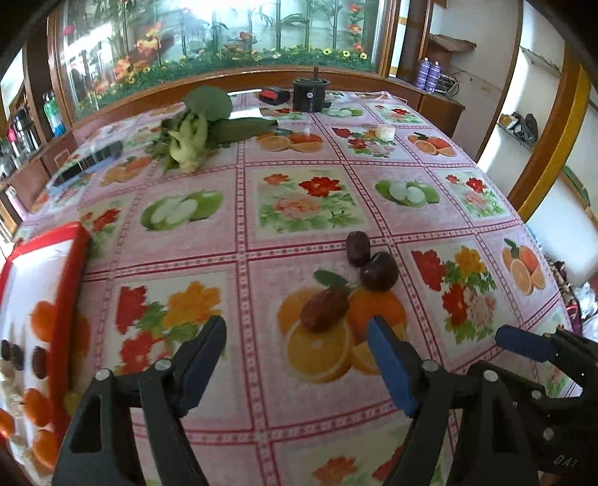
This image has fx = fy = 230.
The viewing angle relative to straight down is 39 degrees.
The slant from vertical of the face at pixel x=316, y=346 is 90 degrees.
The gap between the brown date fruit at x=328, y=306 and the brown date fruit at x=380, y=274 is 1.8 cm.
